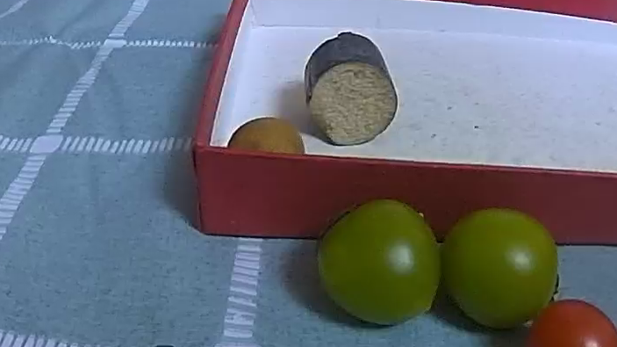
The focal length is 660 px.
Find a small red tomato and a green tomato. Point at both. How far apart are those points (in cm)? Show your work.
Small red tomato: pixel (573, 343), depth ≈ 15.6 cm
Green tomato: pixel (378, 260), depth ≈ 17.0 cm
Gap across the image ≈ 5.4 cm
Depth gap = 17.0 - 15.6 = 1.4 cm
Distance = sqrt(gap across the image^2 + depth gap^2) = sqrt(5.4^2 + 1.4^2) = 5.6 cm
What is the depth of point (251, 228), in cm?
20.7
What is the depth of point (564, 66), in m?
0.332
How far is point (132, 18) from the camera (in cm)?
35.8
